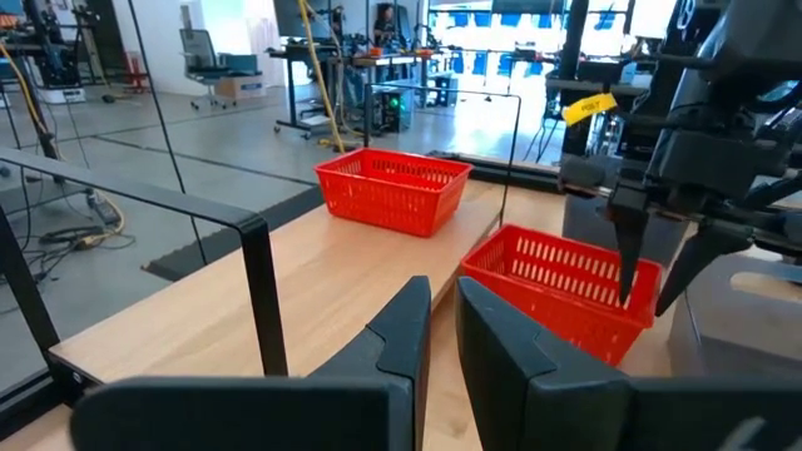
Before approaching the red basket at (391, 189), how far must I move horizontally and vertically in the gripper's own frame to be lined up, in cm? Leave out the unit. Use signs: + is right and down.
[-2.4, 4.9]

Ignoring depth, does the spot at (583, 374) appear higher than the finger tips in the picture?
no

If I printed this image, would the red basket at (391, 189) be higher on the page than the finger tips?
yes

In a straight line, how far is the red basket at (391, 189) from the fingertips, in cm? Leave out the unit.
31.7

